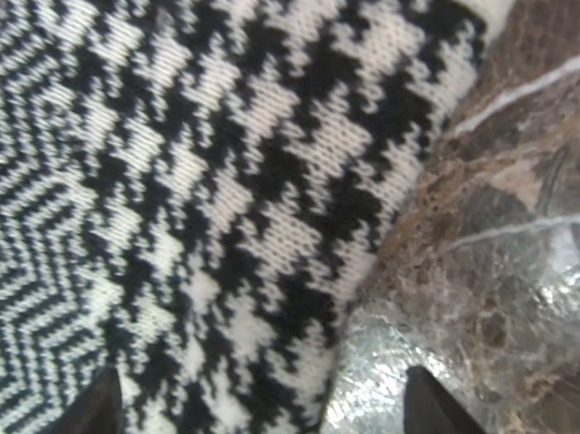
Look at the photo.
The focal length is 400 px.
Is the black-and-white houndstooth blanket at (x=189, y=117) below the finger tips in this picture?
no
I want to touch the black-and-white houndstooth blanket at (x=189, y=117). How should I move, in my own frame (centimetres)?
left: 2.3 cm / up: 4.5 cm / forward: 5.4 cm
